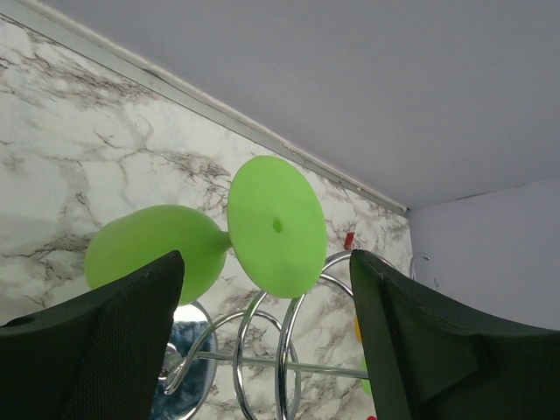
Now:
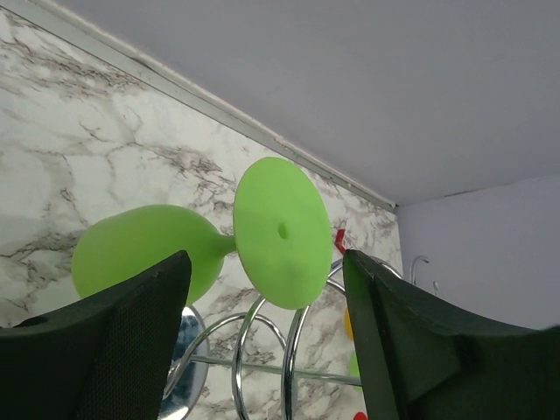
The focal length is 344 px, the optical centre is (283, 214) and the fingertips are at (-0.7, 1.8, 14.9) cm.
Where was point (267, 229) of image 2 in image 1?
[261, 223]
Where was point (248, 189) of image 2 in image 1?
[240, 185]
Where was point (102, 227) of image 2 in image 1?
[112, 227]
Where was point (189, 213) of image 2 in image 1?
[193, 213]
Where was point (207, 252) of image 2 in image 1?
[210, 250]
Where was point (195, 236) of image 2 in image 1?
[198, 235]
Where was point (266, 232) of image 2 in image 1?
[260, 227]
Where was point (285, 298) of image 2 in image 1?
[280, 289]
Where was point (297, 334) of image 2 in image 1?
[291, 324]
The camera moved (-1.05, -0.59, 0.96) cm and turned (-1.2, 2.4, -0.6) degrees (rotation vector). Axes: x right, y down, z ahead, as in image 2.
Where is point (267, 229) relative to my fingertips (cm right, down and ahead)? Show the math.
In image 1: (261, 223)
Lens distortion: small
Corrected for the turn = (261, 223) rotated by (1.2, -2.4, 0.6) degrees = (246, 216)
Shift in x = 246 − 267 = -21 px
Pixels from centre = 246 − 283 = -37 px
Depth = (focal length × move right − pixels from centre × move ahead) ÷ shift = (344 × (-1.05) − (-37) × 0.96) ÷ (-21) = (-361.2 − (-35.52)) ÷ (-21) = -325.68 ÷ (-21) = 15.5 cm
Right of the camera = (x − centre x) × depth ÷ focal length = (267 − 283) × 15.5 ÷ 344 = -0.7 cm
Down from the camera = (y − centre y) × depth ÷ focal length = (229 − 214) × 15.5 ÷ 344 = 0.7 cm
From the fingertips = (right, down, depth) − fingertips = (-0.7, 0.7, 15.5) − (-0.7, 1.8, 14.9) = (0.0, -1.1, 0.6) cm
Is that point where the fingertips would close? maybe
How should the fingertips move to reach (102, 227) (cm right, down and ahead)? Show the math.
In image 1: (112, 227)
Lens distortion: small, but the point shifts too little to triangulate reliably
Depth ≈ 23.4 cm
Right of the camera = (x − centre x) × depth ÷ focal length = (102 − 283) × 23.4 ÷ 344 = -12.3 cm
Down from the camera = (y − centre y) × depth ÷ focal length = (227 − 214) × 23.4 ÷ 344 = 0.9 cm
From the fingertips = (right, down, depth) − fingertips = (-12.3, 0.9, 23.4) − (-0.7, 1.8, 14.9) = (-11.6, -0.9, 8.5) cm
Is that point where the fingertips would close? no
